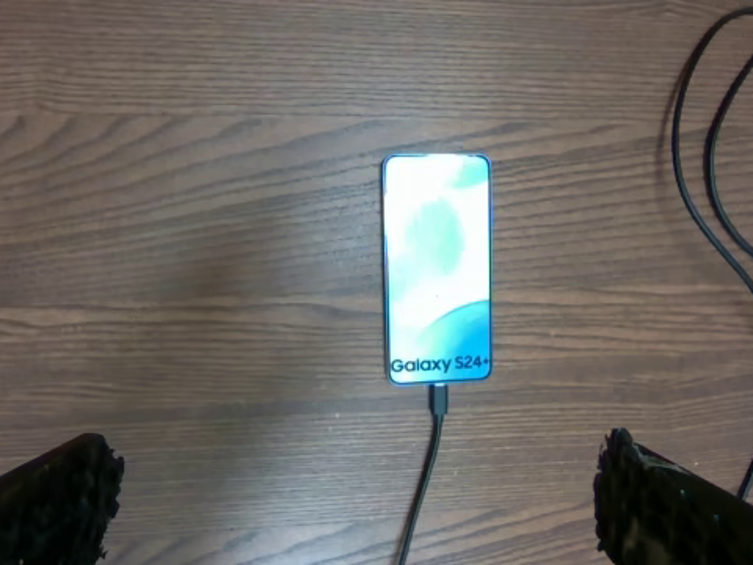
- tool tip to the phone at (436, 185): 10.8 inches.
